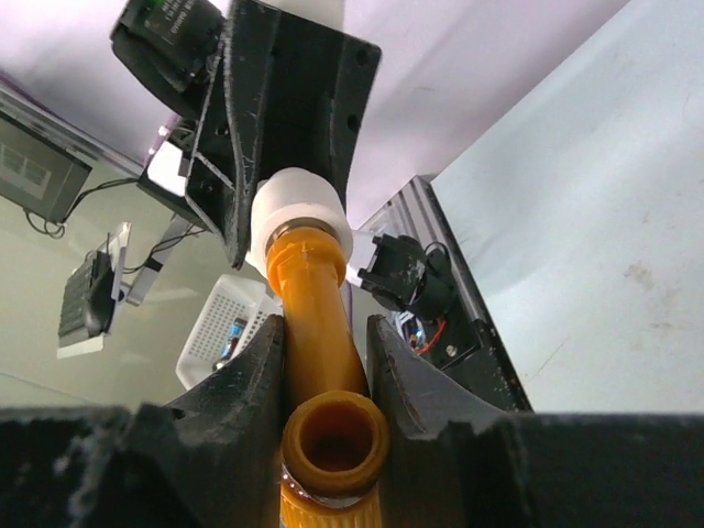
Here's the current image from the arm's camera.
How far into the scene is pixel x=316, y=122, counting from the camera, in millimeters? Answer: 245
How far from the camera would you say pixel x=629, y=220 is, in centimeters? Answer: 53.7
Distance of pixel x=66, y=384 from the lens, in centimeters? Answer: 148.2
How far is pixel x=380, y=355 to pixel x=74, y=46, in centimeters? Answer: 80.3
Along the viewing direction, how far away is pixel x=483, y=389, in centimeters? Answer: 57.3
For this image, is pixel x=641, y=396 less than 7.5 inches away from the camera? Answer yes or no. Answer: No
